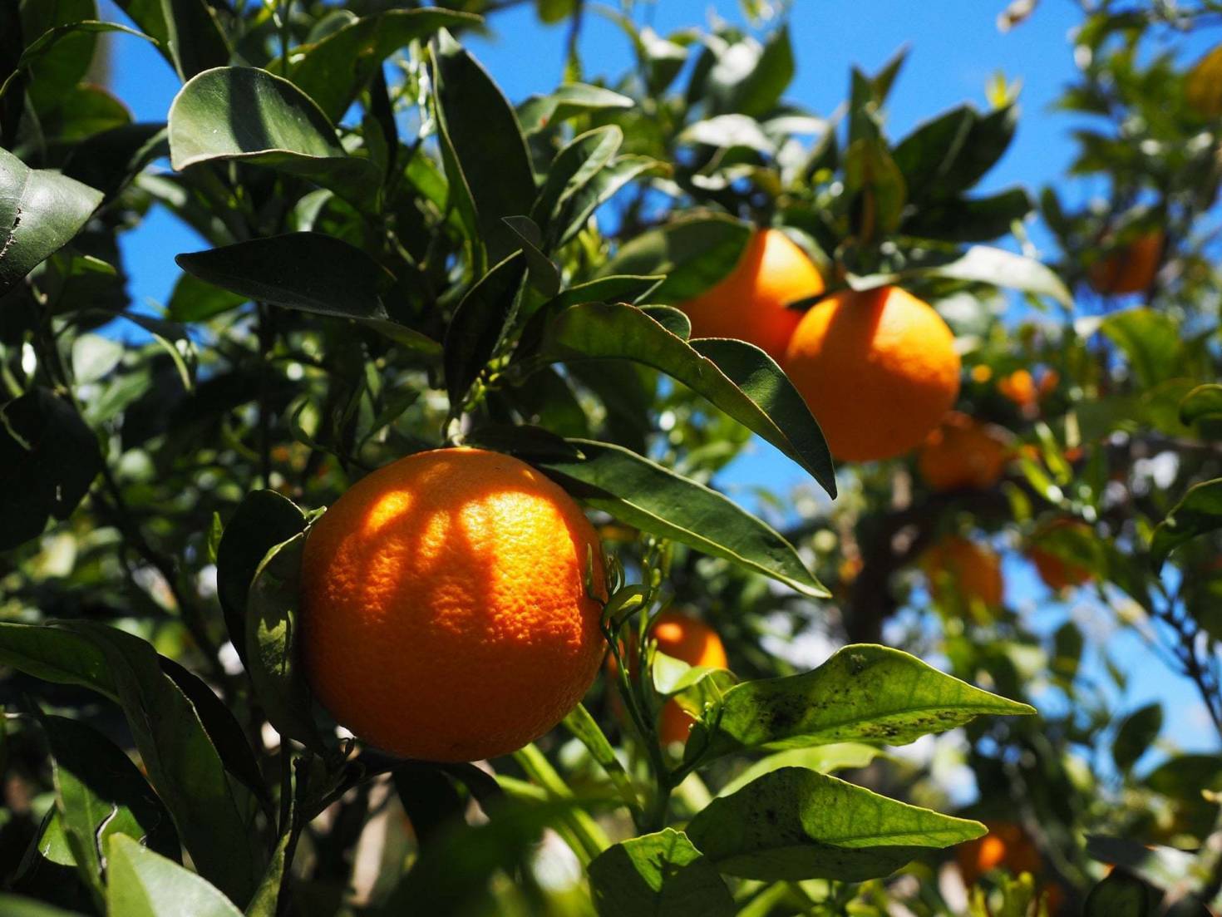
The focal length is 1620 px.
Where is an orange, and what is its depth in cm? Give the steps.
Location: (451, 605)
Edge pixels: (385, 750), (519, 461)
Size in the image = sqrt((519 - 385)^2 + (750 - 461)^2) = 319 px
Physical size ≈ 7.6 cm
Depth = focal length * physical size / size in the image = 1620 * 7.6 / 319 = 38.6 cm
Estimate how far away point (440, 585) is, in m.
0.38
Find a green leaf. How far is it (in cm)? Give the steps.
Location: (845, 706)
Edge pixels: (693, 727), (1030, 708)
Size in the image = sqrt((1030 - 693)^2 + (727 - 708)^2) = 338 px
Physical size ≈ 8.3 cm
Depth = focal length * physical size / size in the image = 1620 * 8.3 / 338 = 39.8 cm
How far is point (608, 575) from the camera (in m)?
0.41
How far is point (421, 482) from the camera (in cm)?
39.8
